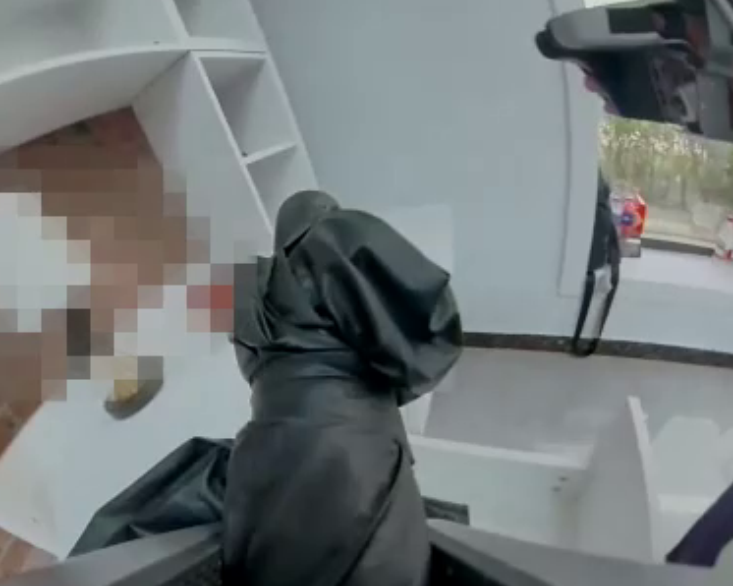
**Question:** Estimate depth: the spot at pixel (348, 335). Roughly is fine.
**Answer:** 9 centimeters.

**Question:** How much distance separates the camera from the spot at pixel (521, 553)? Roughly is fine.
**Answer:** 6 centimeters.

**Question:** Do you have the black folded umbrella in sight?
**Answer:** Yes.

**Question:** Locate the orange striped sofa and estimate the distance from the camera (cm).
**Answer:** Not in frame.

